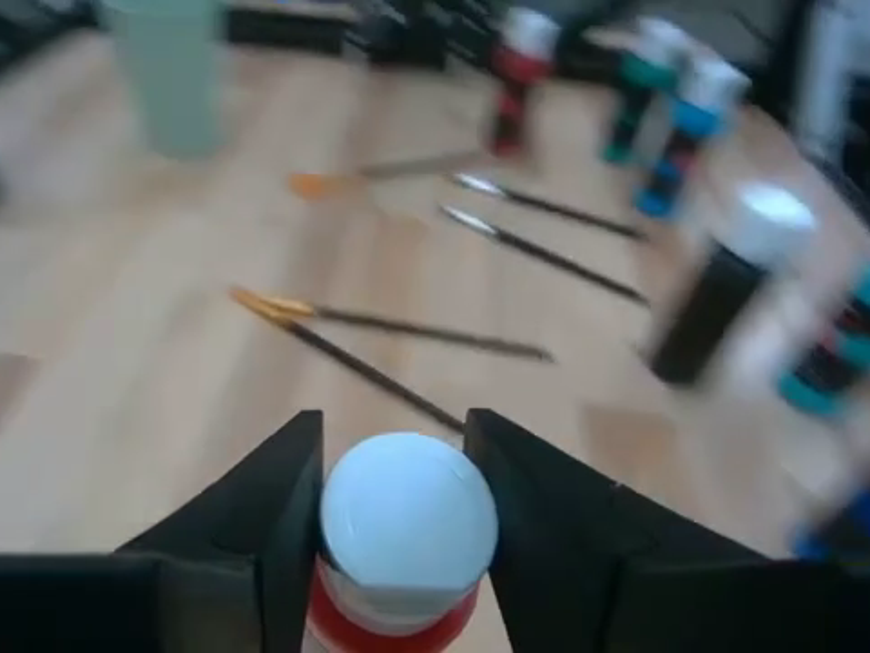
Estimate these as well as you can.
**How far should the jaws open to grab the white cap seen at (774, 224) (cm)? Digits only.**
2.9

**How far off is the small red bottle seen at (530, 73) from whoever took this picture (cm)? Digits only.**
43.6

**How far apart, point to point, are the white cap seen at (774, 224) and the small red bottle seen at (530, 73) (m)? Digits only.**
0.250

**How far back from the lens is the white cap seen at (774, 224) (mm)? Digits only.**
238

